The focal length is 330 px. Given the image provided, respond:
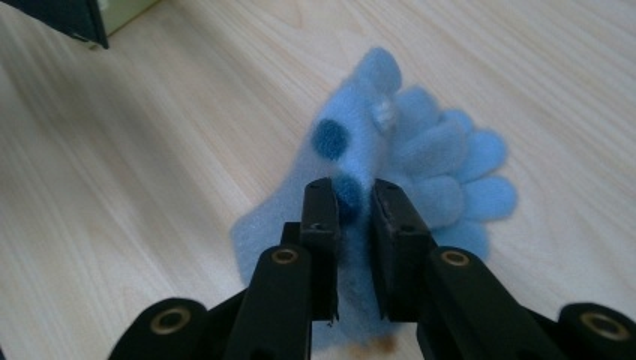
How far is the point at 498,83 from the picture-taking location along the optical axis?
0.171 m

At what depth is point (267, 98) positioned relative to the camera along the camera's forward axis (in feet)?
0.613

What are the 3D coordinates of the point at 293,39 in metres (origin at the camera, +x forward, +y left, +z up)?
(0.195, 0.015, 0.084)

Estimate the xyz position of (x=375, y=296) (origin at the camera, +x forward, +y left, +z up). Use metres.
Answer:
(0.081, -0.015, -0.029)

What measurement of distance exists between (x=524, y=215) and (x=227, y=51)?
0.186m

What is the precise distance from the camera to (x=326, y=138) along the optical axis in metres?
0.087

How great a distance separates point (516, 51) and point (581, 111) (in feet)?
0.146

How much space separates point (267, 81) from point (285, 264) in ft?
0.480

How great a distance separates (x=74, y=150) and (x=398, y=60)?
7.81 inches

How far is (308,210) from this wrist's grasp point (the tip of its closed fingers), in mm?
33

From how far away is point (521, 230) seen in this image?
151 mm

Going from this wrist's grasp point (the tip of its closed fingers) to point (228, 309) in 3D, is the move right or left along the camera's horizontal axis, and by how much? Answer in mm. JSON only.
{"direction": "left", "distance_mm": 26}

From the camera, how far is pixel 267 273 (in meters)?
0.063

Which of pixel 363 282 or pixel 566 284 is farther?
pixel 566 284

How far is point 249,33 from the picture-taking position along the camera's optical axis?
0.200 m

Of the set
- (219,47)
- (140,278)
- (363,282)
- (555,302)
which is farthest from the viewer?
(219,47)

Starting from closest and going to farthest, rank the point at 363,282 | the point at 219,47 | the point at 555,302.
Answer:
the point at 363,282, the point at 555,302, the point at 219,47

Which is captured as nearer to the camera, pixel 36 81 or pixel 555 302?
pixel 555 302

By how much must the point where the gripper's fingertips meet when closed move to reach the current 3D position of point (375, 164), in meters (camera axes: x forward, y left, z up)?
(-0.022, -0.007, 0.011)

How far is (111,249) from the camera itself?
0.574 feet

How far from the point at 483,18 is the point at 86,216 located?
0.250 metres

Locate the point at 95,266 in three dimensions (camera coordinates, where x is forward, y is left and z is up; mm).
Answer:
(174, 119, -46)

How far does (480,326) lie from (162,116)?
195 millimetres

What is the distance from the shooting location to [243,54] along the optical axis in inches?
7.75

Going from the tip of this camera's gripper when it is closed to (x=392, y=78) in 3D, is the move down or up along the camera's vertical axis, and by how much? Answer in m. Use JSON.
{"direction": "up", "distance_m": 0.037}

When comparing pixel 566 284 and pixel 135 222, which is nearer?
pixel 566 284

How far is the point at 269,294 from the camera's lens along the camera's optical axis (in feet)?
0.188
